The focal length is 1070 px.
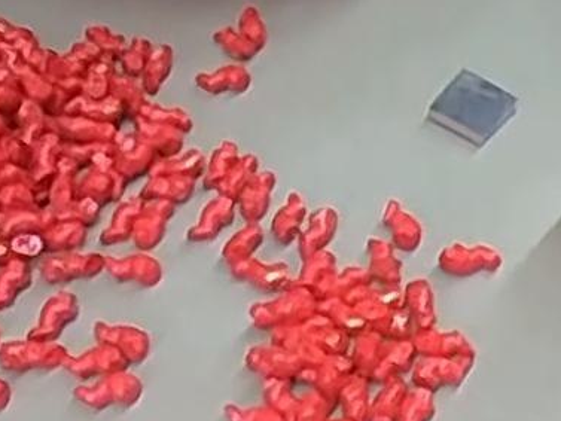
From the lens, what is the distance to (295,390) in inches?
12.25

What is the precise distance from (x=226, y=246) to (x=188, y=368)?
41 mm

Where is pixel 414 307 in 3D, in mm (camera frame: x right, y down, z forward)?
(41, 30, 325)

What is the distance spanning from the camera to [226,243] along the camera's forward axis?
34.8 cm

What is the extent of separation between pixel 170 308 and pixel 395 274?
7.1 cm

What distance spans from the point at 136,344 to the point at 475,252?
108 mm

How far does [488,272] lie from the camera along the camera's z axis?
13.23 inches

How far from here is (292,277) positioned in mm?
342

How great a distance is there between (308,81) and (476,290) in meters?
0.111

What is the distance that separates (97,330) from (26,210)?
0.157ft

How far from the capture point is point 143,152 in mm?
363

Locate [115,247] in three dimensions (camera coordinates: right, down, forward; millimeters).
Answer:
(-53, 12, 351)

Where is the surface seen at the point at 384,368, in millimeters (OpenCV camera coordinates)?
(31, 46, 314)

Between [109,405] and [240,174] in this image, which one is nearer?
[109,405]

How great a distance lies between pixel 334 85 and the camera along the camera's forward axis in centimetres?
39.8

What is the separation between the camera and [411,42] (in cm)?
40.6

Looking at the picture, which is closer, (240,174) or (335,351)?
(335,351)

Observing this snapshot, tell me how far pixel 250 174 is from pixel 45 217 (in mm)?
67

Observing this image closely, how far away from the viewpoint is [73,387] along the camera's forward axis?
321 millimetres

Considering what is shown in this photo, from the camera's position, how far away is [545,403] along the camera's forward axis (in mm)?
312
